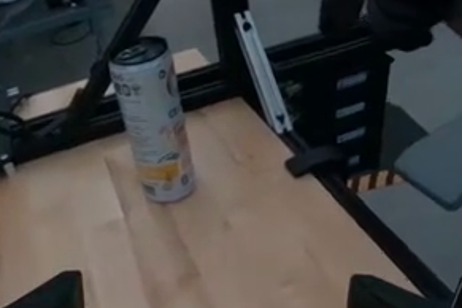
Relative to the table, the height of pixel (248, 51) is 7.4 cm.
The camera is 33.4 cm above the table.
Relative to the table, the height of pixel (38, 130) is 1.9 cm.
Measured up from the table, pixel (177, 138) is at 7.6 cm.
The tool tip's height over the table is 24.8 cm.
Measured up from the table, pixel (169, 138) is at 8.0 cm.
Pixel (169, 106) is 11.0 cm above the table.
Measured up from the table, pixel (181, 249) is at 0.0 cm.
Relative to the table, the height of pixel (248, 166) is 0.0 cm.
